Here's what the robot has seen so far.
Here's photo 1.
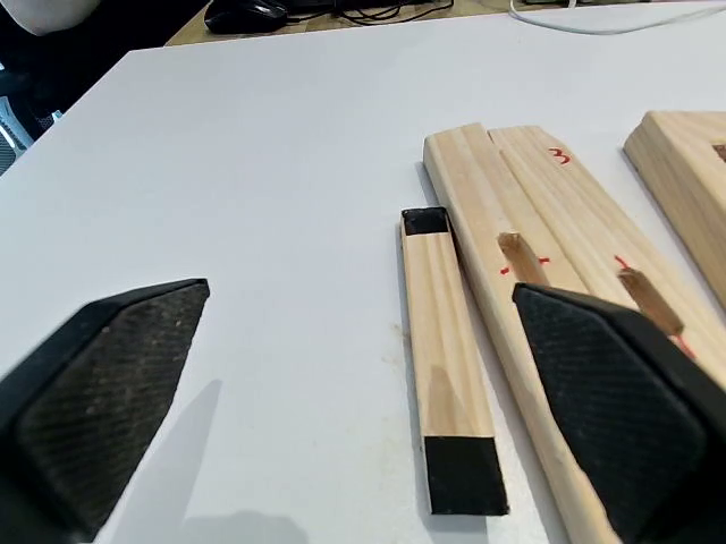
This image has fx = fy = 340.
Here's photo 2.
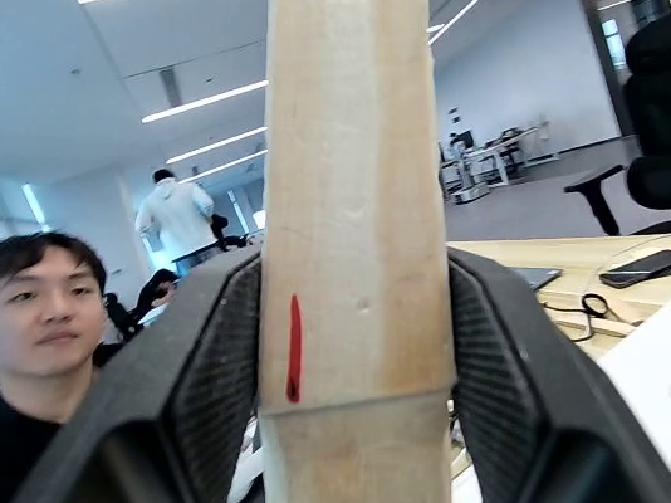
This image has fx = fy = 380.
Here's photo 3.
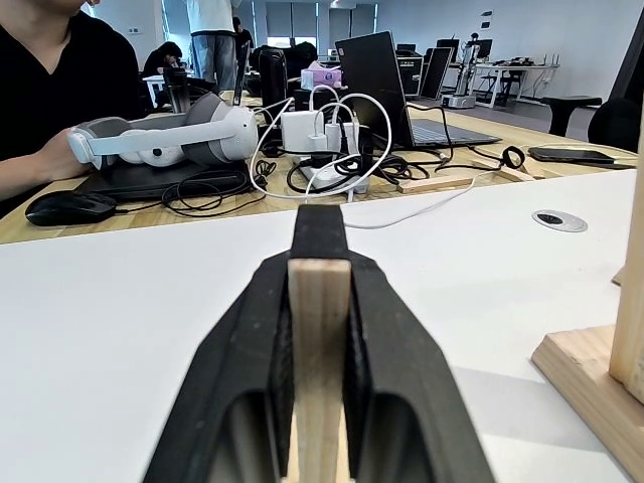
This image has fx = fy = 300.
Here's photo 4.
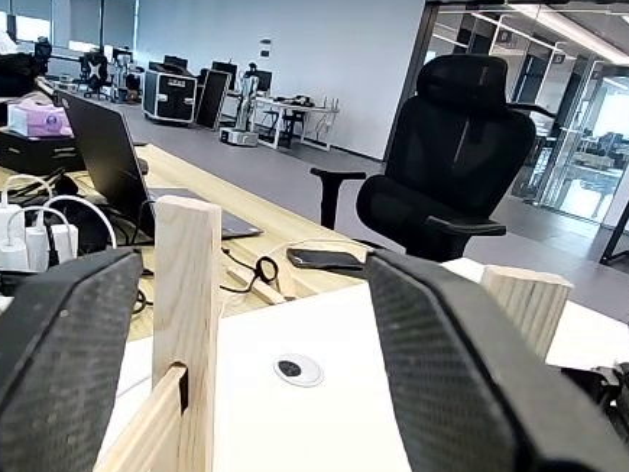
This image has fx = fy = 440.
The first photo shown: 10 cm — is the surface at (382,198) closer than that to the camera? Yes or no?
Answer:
no
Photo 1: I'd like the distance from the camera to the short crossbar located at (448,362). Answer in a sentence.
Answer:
The camera is separated from the short crossbar located at (448,362) by 13.6 cm.
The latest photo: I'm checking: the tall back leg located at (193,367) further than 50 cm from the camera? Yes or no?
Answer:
no
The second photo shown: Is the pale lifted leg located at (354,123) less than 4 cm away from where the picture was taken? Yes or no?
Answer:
no
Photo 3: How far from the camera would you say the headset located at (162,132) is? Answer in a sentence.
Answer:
Along the camera's viewing axis, the headset located at (162,132) is 46.4 cm out.
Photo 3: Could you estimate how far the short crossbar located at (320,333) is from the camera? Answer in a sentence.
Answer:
The depth of the short crossbar located at (320,333) is 7.3 cm.
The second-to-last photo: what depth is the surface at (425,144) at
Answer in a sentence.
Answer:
The z-distance from the camera to the surface at (425,144) is 71.4 cm.
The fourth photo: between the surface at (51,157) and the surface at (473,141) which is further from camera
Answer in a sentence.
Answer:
Of the surface at (51,157) and the surface at (473,141), the one sitting further away is the surface at (473,141).
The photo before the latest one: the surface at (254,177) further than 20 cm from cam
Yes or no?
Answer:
yes
